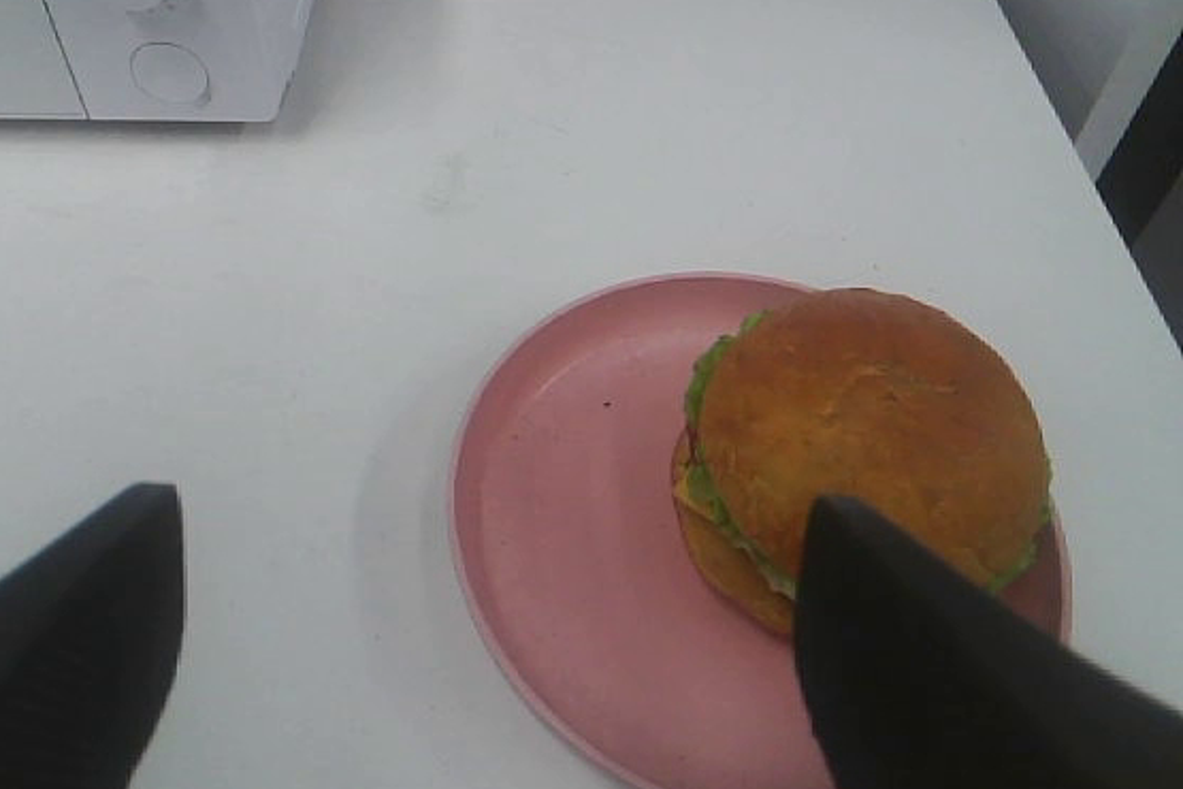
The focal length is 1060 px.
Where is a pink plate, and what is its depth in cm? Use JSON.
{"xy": [568, 538], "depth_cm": 37.9}
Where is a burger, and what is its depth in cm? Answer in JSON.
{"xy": [864, 453], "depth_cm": 29.6}
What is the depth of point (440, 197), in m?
0.506
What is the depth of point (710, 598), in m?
0.363
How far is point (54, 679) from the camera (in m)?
0.080
